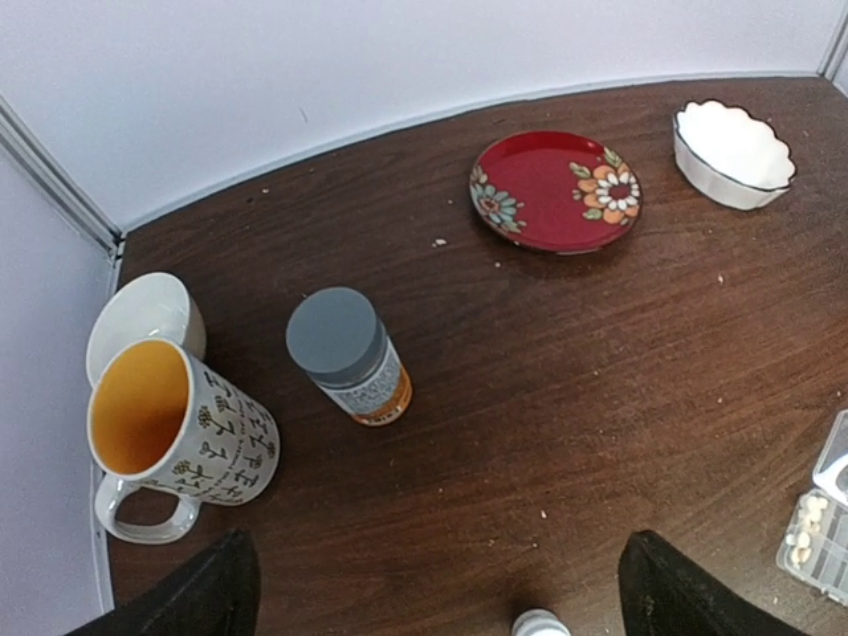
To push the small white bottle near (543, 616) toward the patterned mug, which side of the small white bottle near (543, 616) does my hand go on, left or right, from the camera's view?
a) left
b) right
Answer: b
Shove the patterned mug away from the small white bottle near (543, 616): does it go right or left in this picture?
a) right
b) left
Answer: b
